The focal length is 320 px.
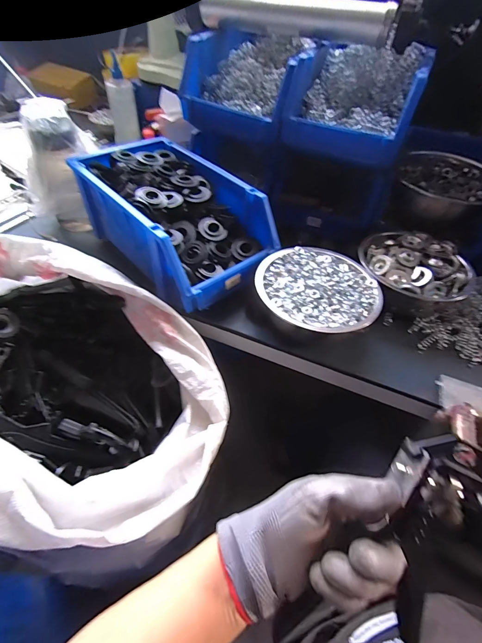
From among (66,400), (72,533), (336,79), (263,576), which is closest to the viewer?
(263,576)

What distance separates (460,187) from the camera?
0.556m

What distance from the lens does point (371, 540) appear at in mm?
205

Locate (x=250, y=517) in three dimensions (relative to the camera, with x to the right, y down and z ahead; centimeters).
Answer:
(0.8, 15.0, 24.2)

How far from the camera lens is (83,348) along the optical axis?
1.814 ft

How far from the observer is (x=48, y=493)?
0.312 metres

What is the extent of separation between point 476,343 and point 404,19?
538 millimetres

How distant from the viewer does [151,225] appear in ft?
1.399

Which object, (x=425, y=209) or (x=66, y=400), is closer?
(x=66, y=400)

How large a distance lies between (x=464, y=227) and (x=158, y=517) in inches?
28.05

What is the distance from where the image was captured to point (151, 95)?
0.875 meters

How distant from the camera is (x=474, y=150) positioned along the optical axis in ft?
2.274

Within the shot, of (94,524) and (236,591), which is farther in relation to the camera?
(94,524)

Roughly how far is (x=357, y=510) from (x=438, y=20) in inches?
43.69

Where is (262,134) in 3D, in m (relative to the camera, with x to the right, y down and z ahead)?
(0.037, -0.333, 0.560)

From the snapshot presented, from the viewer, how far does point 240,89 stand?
22.62 inches

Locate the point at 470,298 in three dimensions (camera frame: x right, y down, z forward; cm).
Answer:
(40.7, -4.1, 55.9)

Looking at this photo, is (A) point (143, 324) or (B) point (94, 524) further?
(A) point (143, 324)

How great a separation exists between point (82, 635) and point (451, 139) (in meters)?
1.011

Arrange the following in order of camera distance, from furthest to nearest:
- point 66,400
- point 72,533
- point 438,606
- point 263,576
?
point 66,400, point 438,606, point 72,533, point 263,576

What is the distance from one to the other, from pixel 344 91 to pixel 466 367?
0.519 meters

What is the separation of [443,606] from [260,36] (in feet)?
3.056

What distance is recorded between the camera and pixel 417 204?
59.8 centimetres
